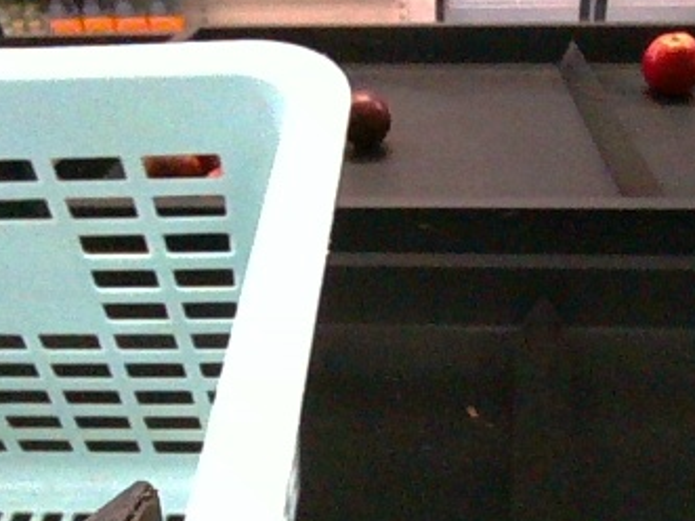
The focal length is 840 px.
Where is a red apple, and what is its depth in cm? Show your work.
Pixel: (672, 61)
Opposite edges: (674, 32), (674, 99)
Span in the image = 99 - 32 = 67 px
Actual span ≈ 10.2 cm
Depth = focal length * actual span / span in the image = 840 * 10.2 / 67 = 127.9 cm
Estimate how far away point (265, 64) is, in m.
0.260
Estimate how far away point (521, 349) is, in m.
0.755
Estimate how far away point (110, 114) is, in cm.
26.3
